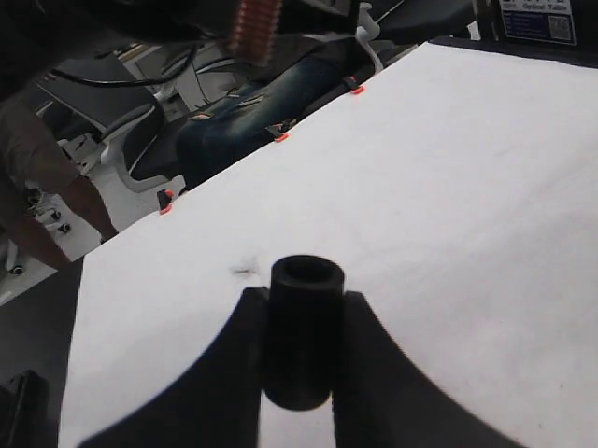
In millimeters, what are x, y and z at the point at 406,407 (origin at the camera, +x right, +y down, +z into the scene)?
(16, 31, 70)

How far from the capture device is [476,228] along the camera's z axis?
0.356 metres

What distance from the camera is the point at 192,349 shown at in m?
0.397

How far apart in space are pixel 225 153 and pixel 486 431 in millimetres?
1228

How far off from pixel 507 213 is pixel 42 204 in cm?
352.9

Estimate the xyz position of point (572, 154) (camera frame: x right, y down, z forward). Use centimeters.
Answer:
(21.6, -4.0, 37.1)

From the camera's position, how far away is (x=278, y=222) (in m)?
0.494

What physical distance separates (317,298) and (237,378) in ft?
0.090

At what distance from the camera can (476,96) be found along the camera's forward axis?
510 mm

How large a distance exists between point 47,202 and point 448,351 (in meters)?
3.577

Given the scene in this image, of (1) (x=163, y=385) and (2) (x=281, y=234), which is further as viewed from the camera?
(2) (x=281, y=234)

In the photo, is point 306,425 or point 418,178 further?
point 418,178

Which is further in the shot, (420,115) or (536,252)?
(420,115)

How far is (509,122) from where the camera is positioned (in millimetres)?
444

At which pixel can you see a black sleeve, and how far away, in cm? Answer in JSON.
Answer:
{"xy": [306, 309], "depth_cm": 9.9}

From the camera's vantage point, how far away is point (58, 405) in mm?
422

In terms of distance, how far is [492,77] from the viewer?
1.730ft

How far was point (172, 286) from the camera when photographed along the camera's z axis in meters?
0.492
